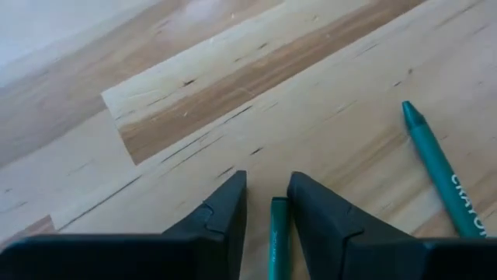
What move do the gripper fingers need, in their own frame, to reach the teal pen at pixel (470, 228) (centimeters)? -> 6.4 centimetres right, 0.0 centimetres down, 2.8 centimetres back
